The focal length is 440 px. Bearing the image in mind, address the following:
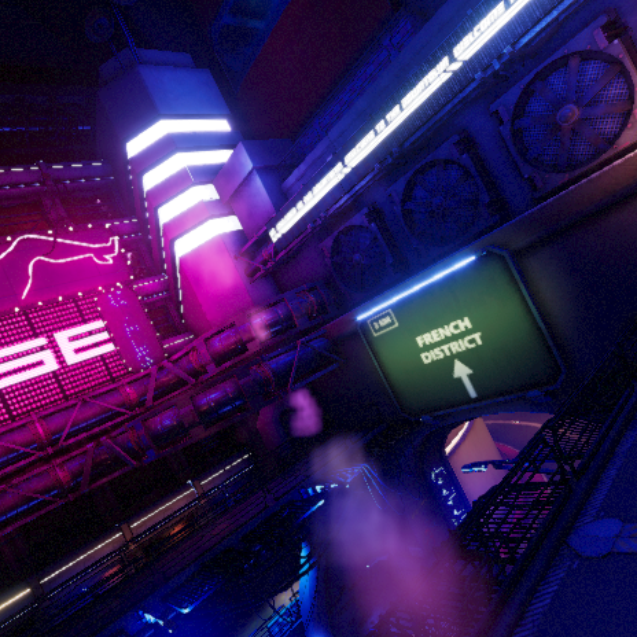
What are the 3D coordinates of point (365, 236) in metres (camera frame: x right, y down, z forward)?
(2.39, -4.19, 24.17)

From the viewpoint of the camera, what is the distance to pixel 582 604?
607 cm

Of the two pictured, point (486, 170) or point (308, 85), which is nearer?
point (486, 170)

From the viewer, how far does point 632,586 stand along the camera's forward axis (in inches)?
239

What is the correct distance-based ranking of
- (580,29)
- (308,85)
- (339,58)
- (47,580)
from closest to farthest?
(580,29) < (47,580) < (339,58) < (308,85)

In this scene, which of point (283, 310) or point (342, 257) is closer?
point (283, 310)

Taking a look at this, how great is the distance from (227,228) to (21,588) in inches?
949

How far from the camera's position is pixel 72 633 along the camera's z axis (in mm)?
13422

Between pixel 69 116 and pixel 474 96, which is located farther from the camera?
pixel 69 116

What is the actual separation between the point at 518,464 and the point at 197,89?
110 ft

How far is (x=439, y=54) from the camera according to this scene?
1761 cm

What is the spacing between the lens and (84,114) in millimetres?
40413

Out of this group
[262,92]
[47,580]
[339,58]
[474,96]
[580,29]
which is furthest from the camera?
[262,92]

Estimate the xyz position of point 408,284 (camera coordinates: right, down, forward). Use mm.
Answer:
(3807, -1350, 19767)

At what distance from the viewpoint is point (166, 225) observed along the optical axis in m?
29.7

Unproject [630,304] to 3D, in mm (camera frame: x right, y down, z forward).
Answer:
(9826, -346, 15064)

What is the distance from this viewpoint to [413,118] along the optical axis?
742 inches

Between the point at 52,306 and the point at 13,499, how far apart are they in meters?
11.2

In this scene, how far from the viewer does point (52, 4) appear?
131 feet

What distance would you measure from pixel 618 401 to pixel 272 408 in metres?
16.2

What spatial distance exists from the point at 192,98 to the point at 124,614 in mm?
31855

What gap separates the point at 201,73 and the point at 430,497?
33.4 meters

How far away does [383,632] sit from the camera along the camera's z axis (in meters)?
5.02
